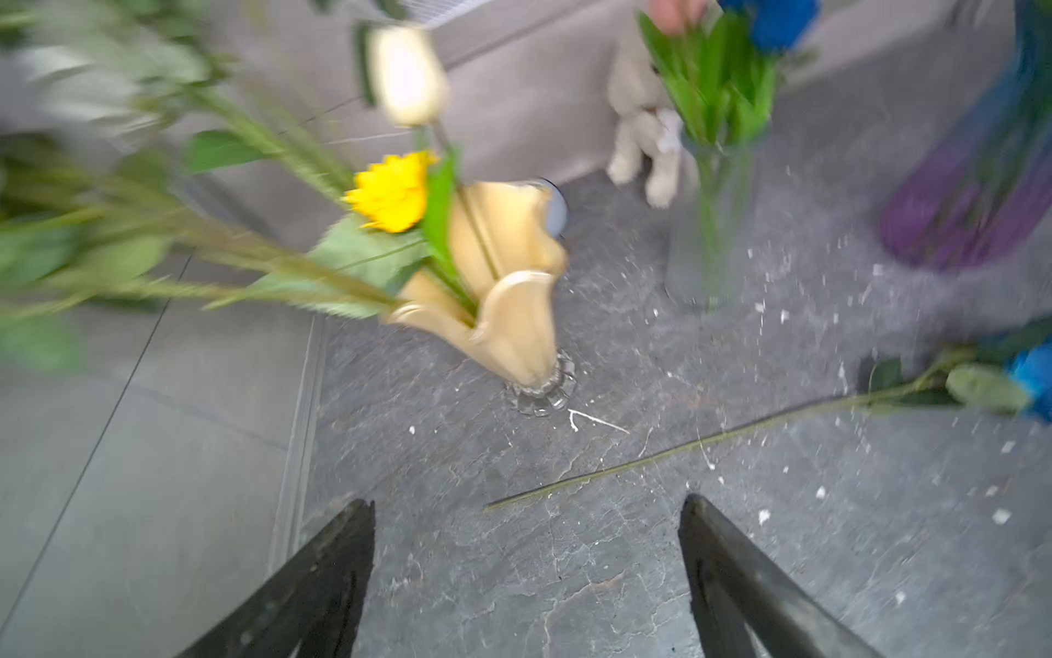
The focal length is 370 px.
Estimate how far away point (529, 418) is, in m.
0.429
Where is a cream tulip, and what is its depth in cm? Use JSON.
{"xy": [407, 76], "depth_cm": 19.0}
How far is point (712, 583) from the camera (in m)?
0.082
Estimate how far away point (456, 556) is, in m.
0.373
